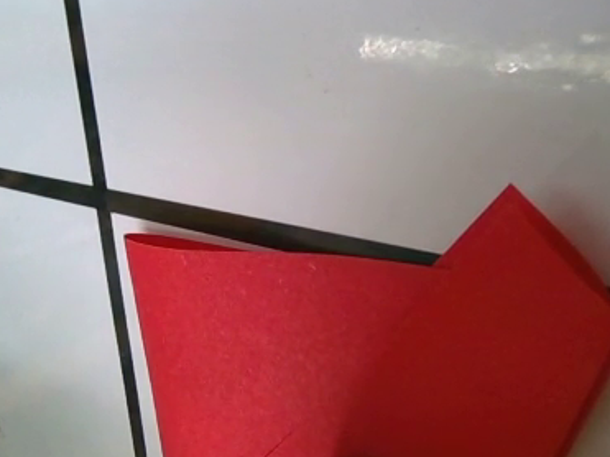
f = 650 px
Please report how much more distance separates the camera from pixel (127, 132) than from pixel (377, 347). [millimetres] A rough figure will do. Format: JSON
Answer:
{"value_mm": 23}
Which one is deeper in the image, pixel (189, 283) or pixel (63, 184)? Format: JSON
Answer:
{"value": "pixel (63, 184)"}
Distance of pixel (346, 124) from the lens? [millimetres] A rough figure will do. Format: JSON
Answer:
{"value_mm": 76}
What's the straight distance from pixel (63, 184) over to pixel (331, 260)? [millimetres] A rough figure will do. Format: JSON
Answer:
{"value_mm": 61}
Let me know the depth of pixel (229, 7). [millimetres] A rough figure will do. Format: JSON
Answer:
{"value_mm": 83}
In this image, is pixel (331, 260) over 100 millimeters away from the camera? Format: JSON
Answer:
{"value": false}
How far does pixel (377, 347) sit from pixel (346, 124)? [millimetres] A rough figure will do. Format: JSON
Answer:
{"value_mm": 27}
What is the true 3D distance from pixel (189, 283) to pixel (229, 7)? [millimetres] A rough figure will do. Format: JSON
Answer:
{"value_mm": 39}
